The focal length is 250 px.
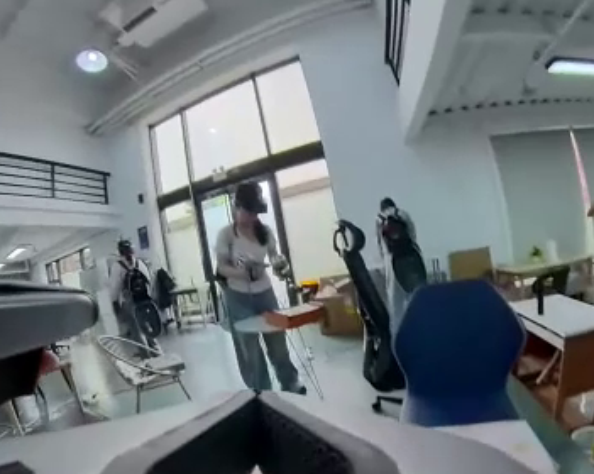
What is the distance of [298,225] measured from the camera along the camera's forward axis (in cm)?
409.9

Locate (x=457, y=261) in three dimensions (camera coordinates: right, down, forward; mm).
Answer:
(2084, 279, 3107)

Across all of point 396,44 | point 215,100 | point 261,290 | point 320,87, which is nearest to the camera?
point 261,290

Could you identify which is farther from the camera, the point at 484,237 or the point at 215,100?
the point at 215,100

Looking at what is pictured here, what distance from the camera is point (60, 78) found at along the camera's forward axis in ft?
11.841

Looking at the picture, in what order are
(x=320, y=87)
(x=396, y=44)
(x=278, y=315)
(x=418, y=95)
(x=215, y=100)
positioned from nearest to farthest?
(x=278, y=315) → (x=418, y=95) → (x=396, y=44) → (x=320, y=87) → (x=215, y=100)

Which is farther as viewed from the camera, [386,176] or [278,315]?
[386,176]

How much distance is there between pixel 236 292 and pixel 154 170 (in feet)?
14.680

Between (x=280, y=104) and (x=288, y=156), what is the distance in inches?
38.67

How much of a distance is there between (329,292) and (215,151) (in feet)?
10.629

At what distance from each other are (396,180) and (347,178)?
0.676m

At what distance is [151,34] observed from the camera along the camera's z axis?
320.3 cm

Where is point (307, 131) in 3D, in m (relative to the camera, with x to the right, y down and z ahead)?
(0.184, -1.700, 4.054)

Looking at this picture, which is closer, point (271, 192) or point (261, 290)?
point (261, 290)

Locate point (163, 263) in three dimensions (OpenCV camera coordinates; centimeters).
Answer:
(-261.4, 48.7, 460.5)

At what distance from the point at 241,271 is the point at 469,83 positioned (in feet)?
10.532

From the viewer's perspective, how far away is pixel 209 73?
4099 millimetres

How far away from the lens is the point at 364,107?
11.671 feet

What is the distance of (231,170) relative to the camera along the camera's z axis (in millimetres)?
4345

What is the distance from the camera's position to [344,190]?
146.00 inches

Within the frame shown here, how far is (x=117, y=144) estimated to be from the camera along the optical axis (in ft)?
15.903

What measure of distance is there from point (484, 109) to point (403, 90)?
1.426 m

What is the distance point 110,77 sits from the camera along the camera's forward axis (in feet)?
13.916
